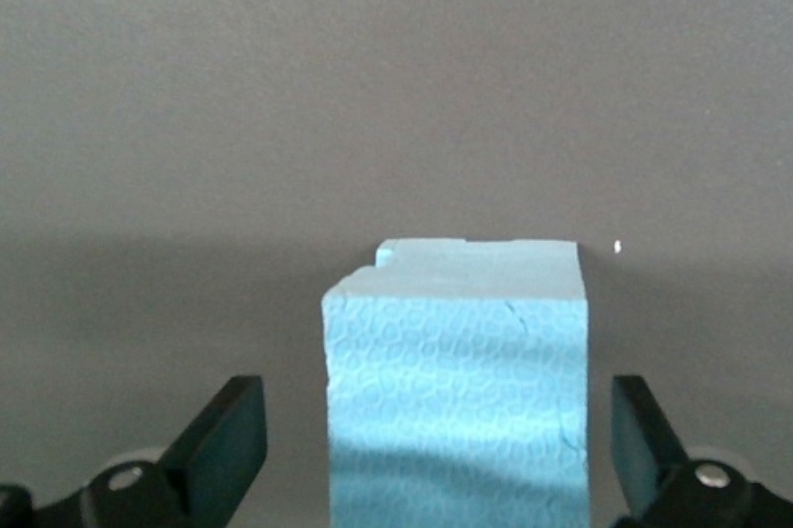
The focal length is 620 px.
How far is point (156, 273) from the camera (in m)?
0.20
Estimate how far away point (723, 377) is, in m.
0.19
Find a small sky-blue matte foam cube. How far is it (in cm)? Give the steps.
Position in the image: (455, 413)
Edge pixels: (327, 401), (587, 399)
Apparent span = sqrt((587 - 327)**2 + (401 - 399)**2) = 260 px
True span ~ 5.6 cm
Depth = focal length * true span / apparent span = 620 * 5.6 / 260 = 13.4 cm
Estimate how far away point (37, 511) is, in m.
0.11
